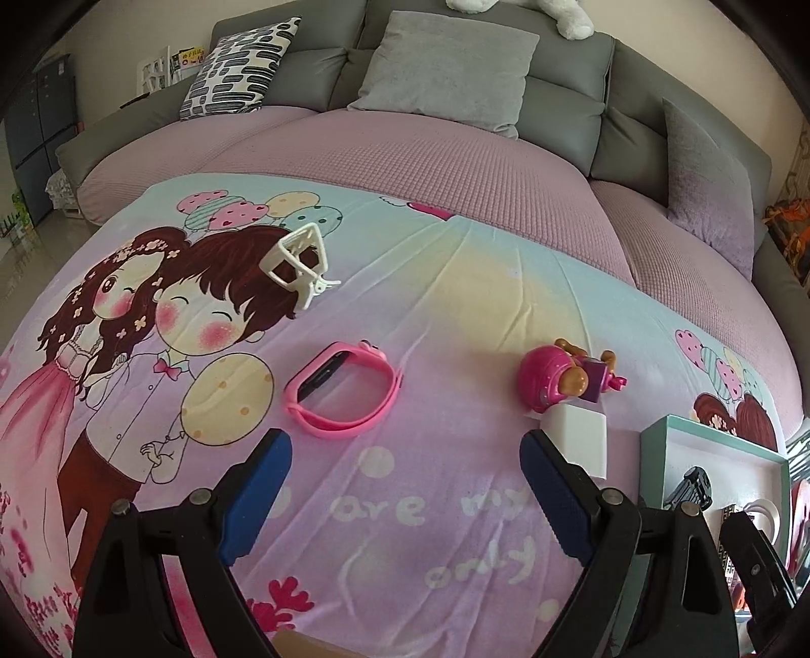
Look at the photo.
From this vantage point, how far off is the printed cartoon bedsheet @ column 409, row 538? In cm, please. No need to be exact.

It's roughly 14 cm from the lens.

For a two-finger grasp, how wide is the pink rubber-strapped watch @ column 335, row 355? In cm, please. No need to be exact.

I'd say 6 cm.

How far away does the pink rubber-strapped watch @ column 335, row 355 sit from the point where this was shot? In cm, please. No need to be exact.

Maybe 17 cm.

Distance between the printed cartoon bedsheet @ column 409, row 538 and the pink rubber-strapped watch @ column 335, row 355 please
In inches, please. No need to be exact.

Roughly 4 in in a straight line.

